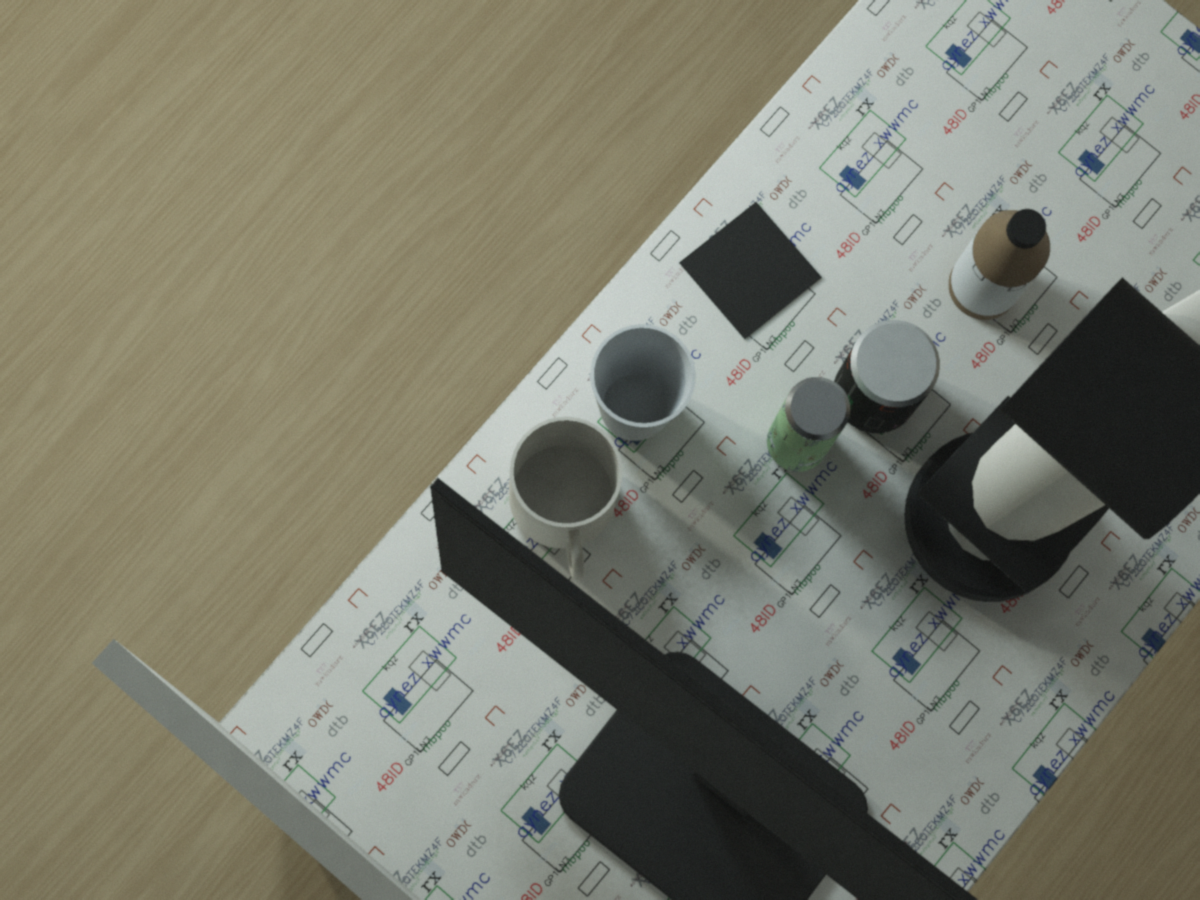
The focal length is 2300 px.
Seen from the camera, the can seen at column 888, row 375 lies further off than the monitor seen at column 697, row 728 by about 0.31 meters.
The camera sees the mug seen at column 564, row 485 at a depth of 1.96 meters.
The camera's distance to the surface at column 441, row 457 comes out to 2.82 meters.
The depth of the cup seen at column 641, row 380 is 1.98 meters.
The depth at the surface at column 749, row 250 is 2.01 meters.
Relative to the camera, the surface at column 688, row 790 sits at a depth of 1.90 meters.
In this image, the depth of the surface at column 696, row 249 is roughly 2.01 meters.
